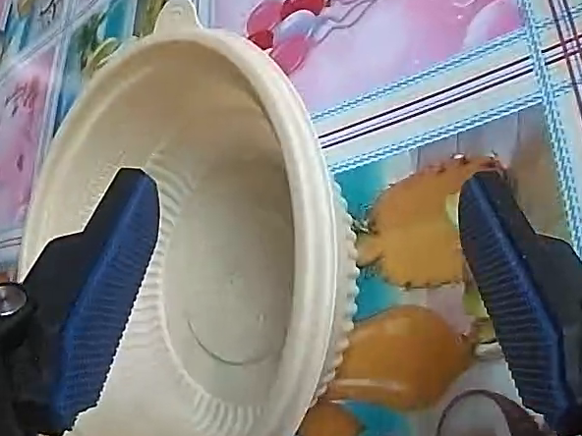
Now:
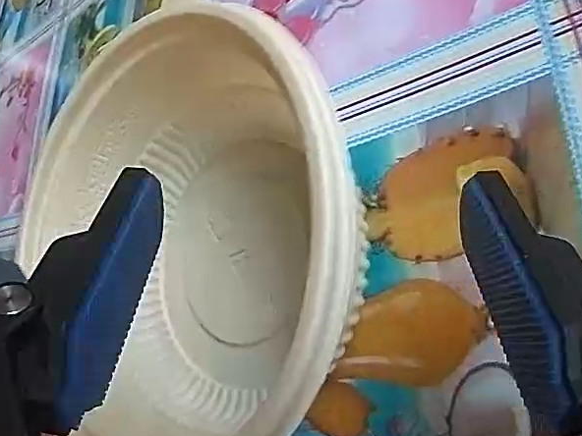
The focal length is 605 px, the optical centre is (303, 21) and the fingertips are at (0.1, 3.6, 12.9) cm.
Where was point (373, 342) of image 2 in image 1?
[362, 365]
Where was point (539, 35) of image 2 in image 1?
[531, 63]
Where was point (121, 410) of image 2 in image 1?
[119, 422]
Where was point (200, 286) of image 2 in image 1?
[196, 302]
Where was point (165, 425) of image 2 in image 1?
out of view
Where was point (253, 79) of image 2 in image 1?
[243, 103]
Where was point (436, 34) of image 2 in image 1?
[428, 59]
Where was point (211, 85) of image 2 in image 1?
[204, 107]
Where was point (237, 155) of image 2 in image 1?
[232, 173]
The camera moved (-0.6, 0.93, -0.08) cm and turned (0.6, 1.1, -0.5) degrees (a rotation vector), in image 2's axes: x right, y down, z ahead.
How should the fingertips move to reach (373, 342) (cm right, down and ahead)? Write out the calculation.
In image 1: (362, 365)
Lens distortion: too large to triangulate
Depth by eye ≈ 14.7 cm
Right of the camera ≈ 1.9 cm
Down from the camera ≈ 8.7 cm
Offset = (right, down, depth) − fingertips = (1.9, 8.7, 14.7) − (0.1, 3.6, 12.9) = (1.8, 5.1, 1.8) cm
Between the fingers? no
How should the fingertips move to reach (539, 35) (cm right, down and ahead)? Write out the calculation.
In image 1: (531, 63)
Lens distortion: large, but it mostly cancels out here
With the camera's turn undone = (531, 63) rotated by (-0.6, -1.1, 0.5) degrees = (518, 71)
Parallax in y = 71 − 35 = 36 px
Pixels from centre = 71 − 21 = 50 px
Depth = (focal length × move down − pixels from centre × move ahead) ÷ parallax = (605 × 0.93 − 50 × (-0.08)) ÷ 36 = (562.65 − (-4)) ÷ 36 = 566.65 ÷ 36 = 15.7 cm
Right of the camera ≈ 6.5 cm
Down from the camera ≈ 0.4 cm
Offset = (right, down, depth) − fingertips = (6.5, 0.4, 15.7) − (0.1, 3.6, 12.9) = (6.4, -3.2, 2.8) cm
Between the fingers? no
